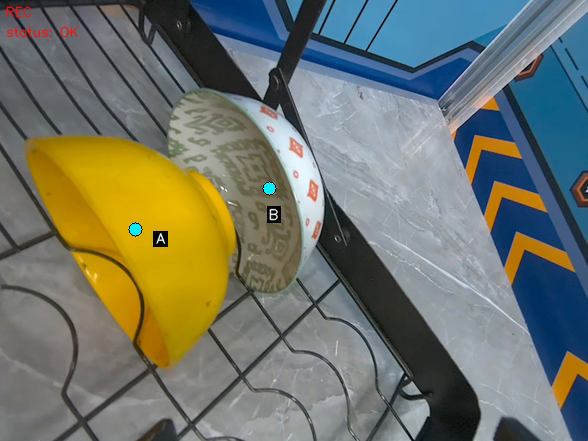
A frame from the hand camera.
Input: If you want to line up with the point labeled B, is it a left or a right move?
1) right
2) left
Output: 2
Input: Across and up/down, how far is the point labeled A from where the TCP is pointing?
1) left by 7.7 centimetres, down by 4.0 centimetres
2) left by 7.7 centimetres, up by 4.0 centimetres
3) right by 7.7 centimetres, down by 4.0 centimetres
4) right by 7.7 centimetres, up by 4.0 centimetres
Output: 2
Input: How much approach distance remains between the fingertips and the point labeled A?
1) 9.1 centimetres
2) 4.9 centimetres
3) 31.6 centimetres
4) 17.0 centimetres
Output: 2
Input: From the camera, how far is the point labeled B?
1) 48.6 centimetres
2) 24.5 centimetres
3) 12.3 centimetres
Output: 2
